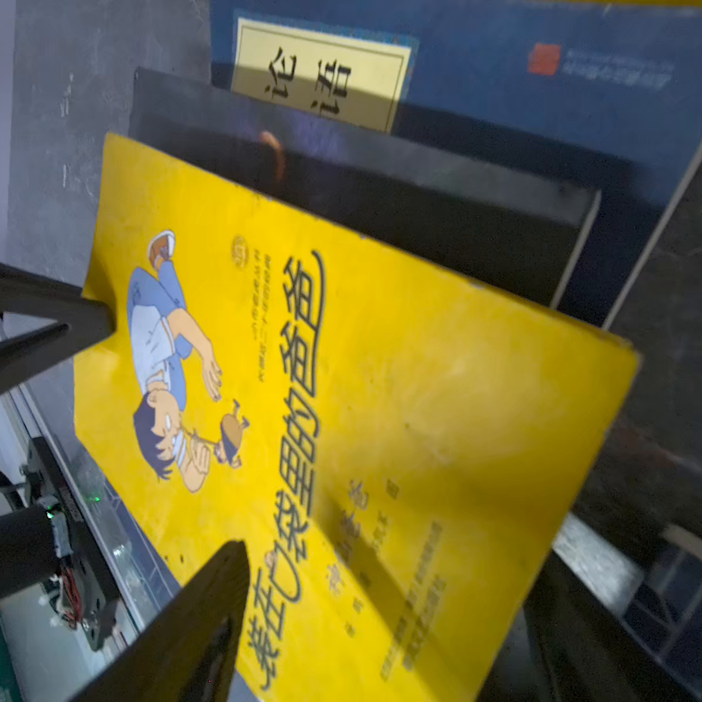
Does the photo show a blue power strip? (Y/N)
N
